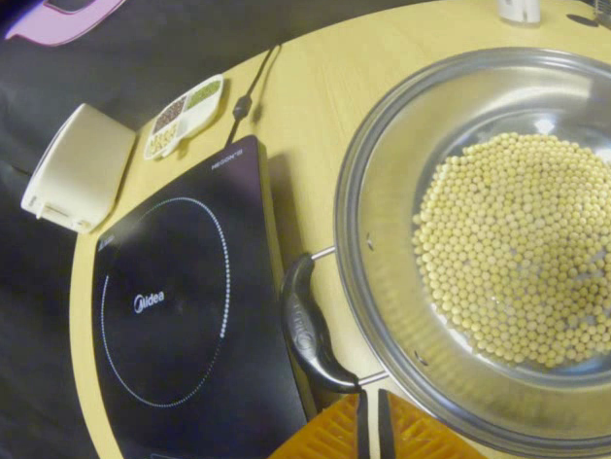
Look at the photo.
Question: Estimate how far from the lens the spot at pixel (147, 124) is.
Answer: Roughly 57.6 cm from the viewpoint.

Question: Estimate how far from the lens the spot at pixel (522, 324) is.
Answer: Roughly 15.2 cm from the viewpoint.

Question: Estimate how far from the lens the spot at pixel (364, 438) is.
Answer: Roughly 8.6 cm from the viewpoint.

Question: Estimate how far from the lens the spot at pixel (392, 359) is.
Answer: Roughly 12.7 cm from the viewpoint.

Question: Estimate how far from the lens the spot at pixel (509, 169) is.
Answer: Roughly 19.4 cm from the viewpoint.

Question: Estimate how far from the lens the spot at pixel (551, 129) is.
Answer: Roughly 18.1 cm from the viewpoint.

